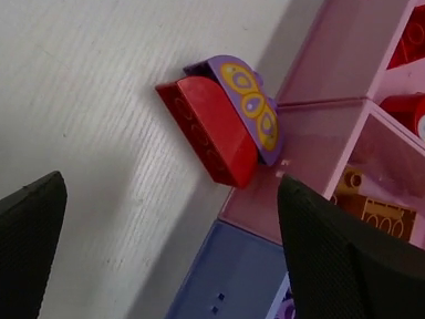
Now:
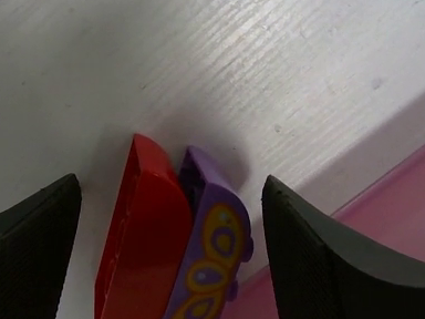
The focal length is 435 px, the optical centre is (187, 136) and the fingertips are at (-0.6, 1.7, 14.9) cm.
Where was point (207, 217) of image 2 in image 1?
[223, 76]
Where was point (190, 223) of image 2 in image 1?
[220, 87]
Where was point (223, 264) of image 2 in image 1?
[252, 91]
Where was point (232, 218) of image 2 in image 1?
[235, 66]
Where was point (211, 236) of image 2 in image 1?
[234, 82]
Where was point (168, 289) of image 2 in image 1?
[243, 127]
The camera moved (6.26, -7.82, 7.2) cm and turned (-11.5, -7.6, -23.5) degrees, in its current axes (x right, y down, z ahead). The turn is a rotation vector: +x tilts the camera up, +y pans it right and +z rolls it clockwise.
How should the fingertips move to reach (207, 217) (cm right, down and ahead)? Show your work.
In image 1: (223, 76)
Lens distortion: small
Corrected for the turn = (223, 76) rotated by (11.5, 7.6, 23.5) degrees = (325, 16)
Disparity in y = 16 - 217 = -201 px
Pixels from centre = 16 - 136 = -120 px
Depth = (focal length * move down - pixels from centre * move ahead) / disparity = (435 * (-7.82) - (-120) * 7.2) / (-201) = (-3401.7 - (-864)) / (-201) = -2537.7 / (-201) = 12.6 cm
Right of the camera = (x - centre x) * depth / focal length = (207 - 187) * 12.6 / 435 = 0.6 cm
Down from the camera = (y - centre y) * depth / focal length = (217 - 136) * 12.6 / 435 = 2.3 cm
From the fingertips = (right, down, depth) - fingertips = (0.6, 2.3, 12.6) - (-0.6, 1.7, 14.9) = (1.2, 0.6, -2.3) cm
Is that point where the fingertips would close? maybe
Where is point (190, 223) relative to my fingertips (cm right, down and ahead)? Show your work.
In image 1: (220, 87)
Lens distortion: small
Corrected for the turn = (220, 87) rotated by (11.5, 7.6, 23.5) degrees = (317, 26)
Disparity in y = 26 - 223 = -197 px
Pixels from centre = 26 - 136 = -110 px
Depth = (focal length * move down - pixels from centre * move ahead) / disparity = (435 * (-7.82) - (-110) * 7.2) / (-197) = (-3401.7 - (-792)) / (-197) = -2609.7 / (-197) = 13.2 cm
Right of the camera = (x - centre x) * depth / focal length = (190 - 187) * 13.2 / 435 = 0.1 cm
Down from the camera = (y - centre y) * depth / focal length = (223 - 136) * 13.2 / 435 = 2.6 cm
From the fingertips = (right, down, depth) - fingertips = (0.1, 2.6, 13.2) - (-0.6, 1.7, 14.9) = (0.7, 0.9, -1.7) cm
Is that point where the fingertips would close? yes
